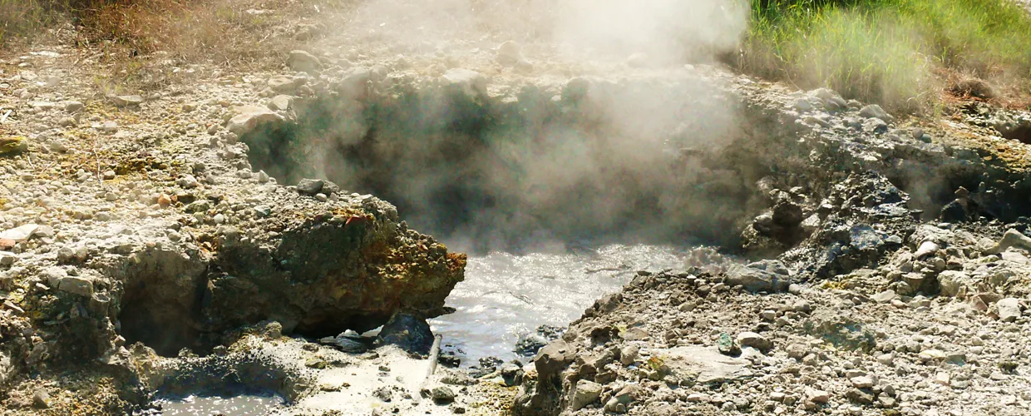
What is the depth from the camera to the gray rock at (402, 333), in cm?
444.9
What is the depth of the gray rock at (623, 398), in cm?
334.2
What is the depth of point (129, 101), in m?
5.332
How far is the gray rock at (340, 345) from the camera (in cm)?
430.1
